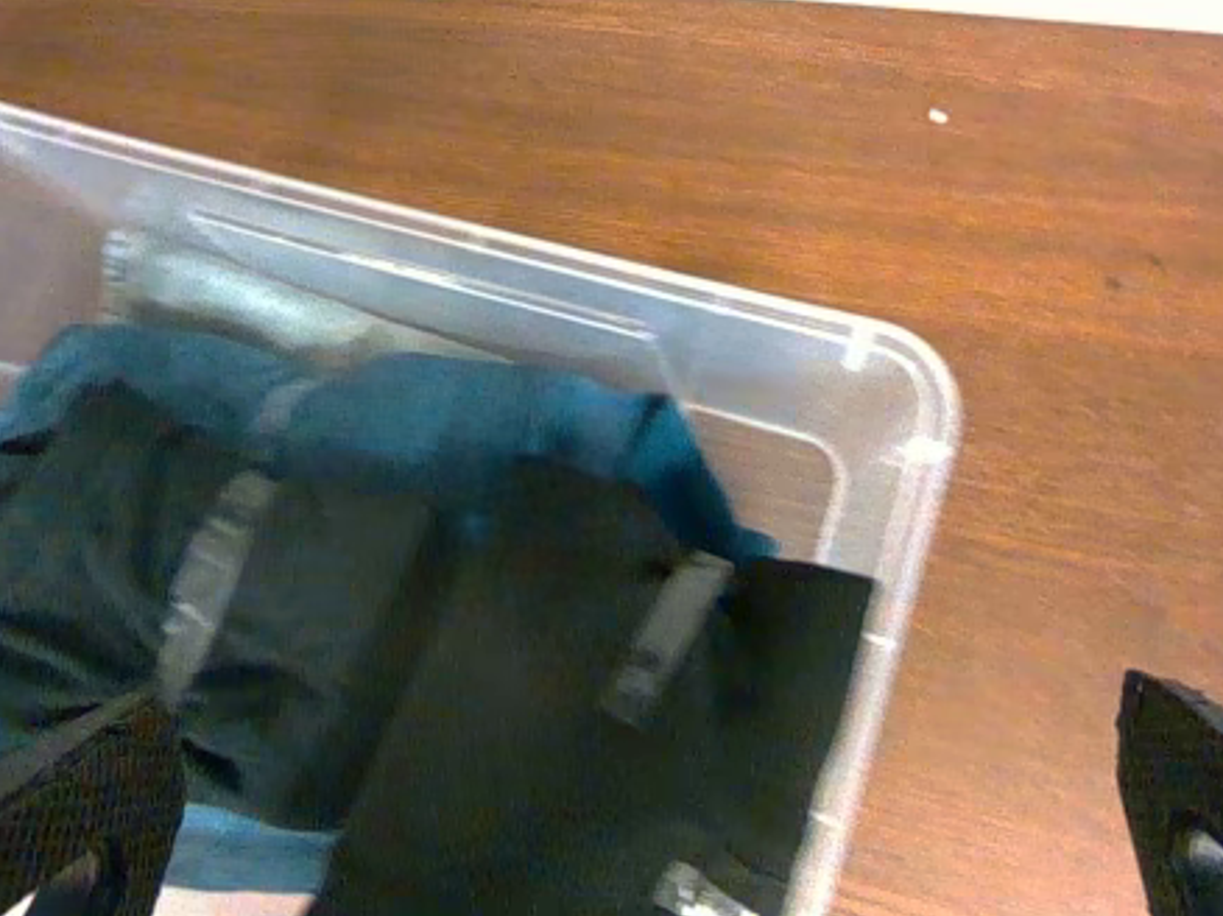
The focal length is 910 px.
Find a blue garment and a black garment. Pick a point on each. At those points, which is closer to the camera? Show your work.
Blue garment: pixel (414, 425), depth ≈ 33.8 cm
Black garment: pixel (534, 808), depth ≈ 23.7 cm
Depths: 23.7 < 33.8
Closer: black garment
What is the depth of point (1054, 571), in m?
0.37
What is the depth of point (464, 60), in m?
0.46
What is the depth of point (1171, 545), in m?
0.37
